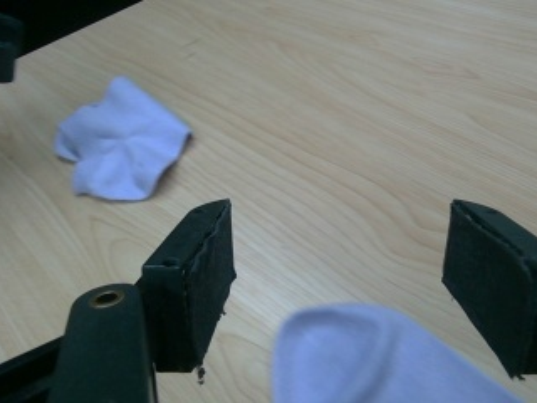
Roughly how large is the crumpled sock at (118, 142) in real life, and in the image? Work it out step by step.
Actual span ≈ 8.9 cm
Edges: (79, 193), (153, 98)
Apparent span = sqrt((153 - 79)^2 + (193 - 98)^2) = 120 px
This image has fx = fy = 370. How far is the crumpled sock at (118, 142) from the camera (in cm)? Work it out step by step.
Distance = focal length * actual span / apparent span = 370 * 8.9 / 120 = 27.4 cm
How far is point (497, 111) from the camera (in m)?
0.271
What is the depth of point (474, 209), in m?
0.091
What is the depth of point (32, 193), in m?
0.260
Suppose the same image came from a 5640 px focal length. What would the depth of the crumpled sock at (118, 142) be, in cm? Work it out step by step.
Distance = focal length * actual span / apparent span = 5640 * 8.9 / 120 = 418.3 cm
